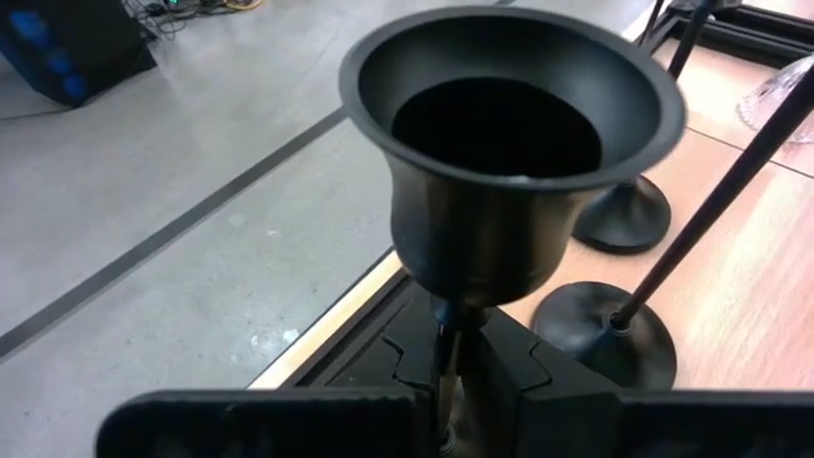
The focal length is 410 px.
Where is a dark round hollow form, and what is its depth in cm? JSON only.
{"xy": [490, 90], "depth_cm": 8.1}
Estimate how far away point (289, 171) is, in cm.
155.2
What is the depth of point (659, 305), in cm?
21.5
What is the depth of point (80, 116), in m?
1.83
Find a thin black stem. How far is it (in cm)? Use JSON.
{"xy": [677, 253], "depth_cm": 13.0}
